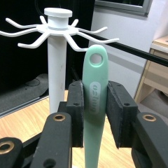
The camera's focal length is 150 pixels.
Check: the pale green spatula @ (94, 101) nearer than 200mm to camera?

yes

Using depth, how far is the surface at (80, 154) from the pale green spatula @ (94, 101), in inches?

Roughly 17.2in in a straight line.

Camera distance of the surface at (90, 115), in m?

Looks like 0.114m.

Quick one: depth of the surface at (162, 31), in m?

Estimated at 1.348m.

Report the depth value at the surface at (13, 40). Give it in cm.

128.9cm, roughly.

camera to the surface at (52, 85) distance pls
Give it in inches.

Estimated at 6.8in.

